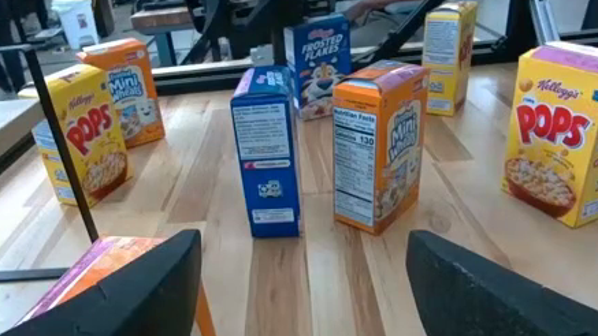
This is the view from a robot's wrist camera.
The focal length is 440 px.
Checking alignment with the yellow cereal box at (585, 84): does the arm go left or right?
right

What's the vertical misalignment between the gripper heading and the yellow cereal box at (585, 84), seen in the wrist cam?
up: 0.012 m

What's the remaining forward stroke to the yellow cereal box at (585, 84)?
0.206 m

